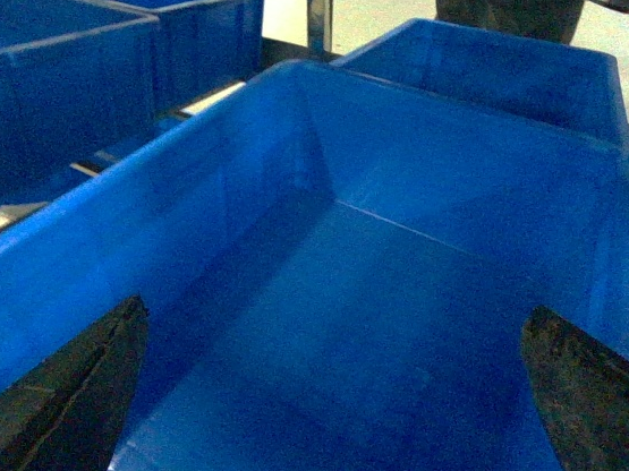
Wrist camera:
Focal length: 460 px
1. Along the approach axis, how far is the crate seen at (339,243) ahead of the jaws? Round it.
Roughly 33 cm ahead of the tips.
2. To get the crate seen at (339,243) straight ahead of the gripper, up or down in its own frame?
Move down.
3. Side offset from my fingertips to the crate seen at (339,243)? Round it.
4 cm to the right or so.
